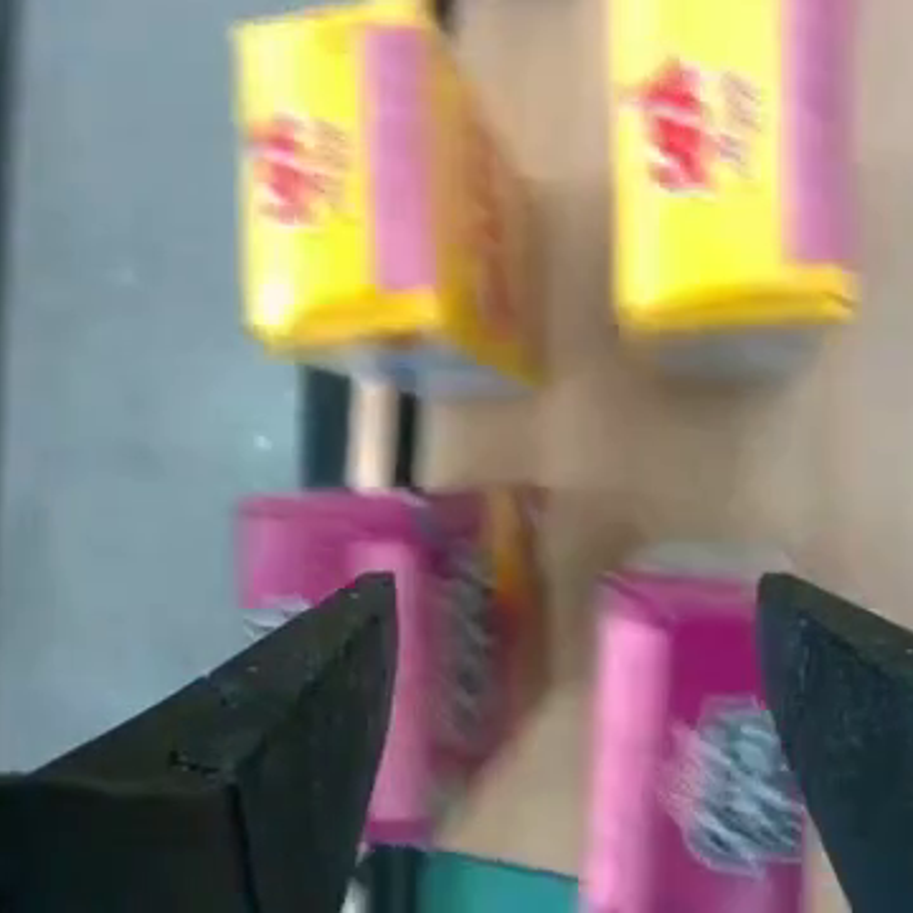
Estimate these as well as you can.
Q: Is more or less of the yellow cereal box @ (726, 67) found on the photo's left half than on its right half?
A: Less.
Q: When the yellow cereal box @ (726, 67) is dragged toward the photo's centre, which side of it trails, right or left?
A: Right.
